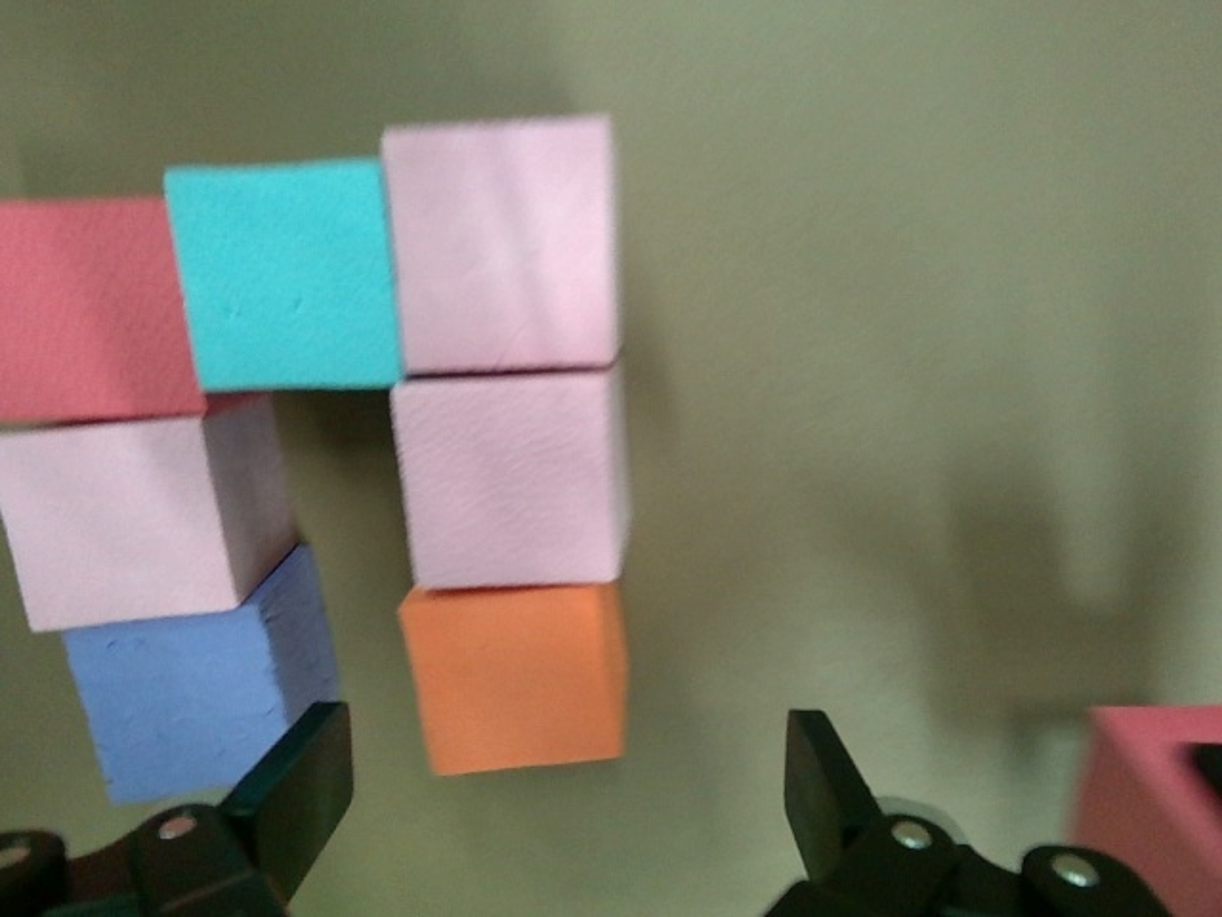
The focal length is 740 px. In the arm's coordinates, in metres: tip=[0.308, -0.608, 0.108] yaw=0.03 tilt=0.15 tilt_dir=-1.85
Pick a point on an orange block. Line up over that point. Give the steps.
Orange block: at (520, 669)
Going straight down, the gripper lands at: (590, 637)
Gap right in the picture ≈ -0.021 m
Gap up in the picture ≈ -0.010 m
Picture right, in the arm's axes = (cos(yaw), sin(yaw)) = (cos(0.03), sin(0.03)) = (1.000, 0.030)
Picture up, in the arm's axes = (-sin(yaw), cos(yaw)) = (-0.030, 1.000)
Move = gap right × picture right + gap up × picture up = -0.021 × (1.000, 0.030) + (-0.010) × (-0.030, 1.000) = (-0.021, -0.011) m
New position = tip + move = (0.308, -0.608) + (-0.021, -0.011) = (0.287, -0.619) m
Distance to move = √((-0.021)² + (-0.011)²) = 0.024 m
Already lined up (within 0.02 m)? 0.024 ≥ 0.02, so no
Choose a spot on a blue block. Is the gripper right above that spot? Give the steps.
Blue block: at (193, 696)
Going straight down, the gripper lands at: (590, 637)
Gap right in the picture ≈ -0.125 m
Gap up in the picture ≈ -0.021 m
Picture right, in the arm's axes = (cos(yaw), sin(yaw)) = (cos(0.03), sin(0.03)) = (1.000, 0.030)
Picture up, in the arm's axes = (-sin(yaw), cos(yaw)) = (-0.030, 1.000)
Move = gap right × picture right + gap up × picture up = -0.125 × (1.000, 0.030) + (-0.021) × (-0.030, 1.000) = (-0.124, -0.025) m
New position = tip + move = (0.308, -0.608) + (-0.124, -0.025) = (0.184, -0.633) m
Distance to move = √((-0.124)² + (-0.025)²) = 0.126 m
Lined up (within 0.02 m)? 0.126 ≥ 0.02, so no
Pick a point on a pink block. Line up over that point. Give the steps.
Pink block: at (503, 209)
Going straight down, the gripper lands at: (590, 637)
Gap right in the picture ≈ -0.020 m
Gap up in the picture ≈ 0.120 m
Picture right, in the arm's axes = (cos(yaw), sin(yaw)) = (cos(0.03), sin(0.03)) = (1.000, 0.030)
Picture up, in the arm's axes = (-sin(yaw), cos(yaw)) = (-0.030, 1.000)
Move = gap right × picture right + gap up × picture up = -0.020 × (1.000, 0.030) + 0.120 × (-0.030, 1.000) = (-0.024, 0.119) m
New position = tip + move = (0.308, -0.608) + (-0.024, 0.119) = (0.284, -0.489) m
Distance to move = √((-0.024)² + 0.119²) = 0.121 m
Already lined up (within 0.02 m)? 0.121 ≥ 0.02, so no
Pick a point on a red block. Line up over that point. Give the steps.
Red block: at (96, 344)
Going straight down, the gripper lands at: (590, 637)
Gap right in the picture ≈ -0.136 m
Gap up in the picture ≈ 0.087 m
Picture right, in the arm's axes = (cos(yaw), sin(yaw)) = (cos(0.03), sin(0.03)) = (1.000, 0.030)
Picture up, in the arm's axes = (-sin(yaw), cos(yaw)) = (-0.030, 1.000)
Move = gap right × picture right + gap up × picture up = -0.136 × (1.000, 0.030) + 0.087 × (-0.030, 1.000) = (-0.139, 0.083) m
New position = tip + move = (0.308, -0.608) + (-0.139, 0.083) = (0.169, -0.525) m
Distance to move = √((-0.139)² + 0.083²) = 0.162 m
Already lined up (within 0.02 m)? 0.162 ≥ 0.02, so no
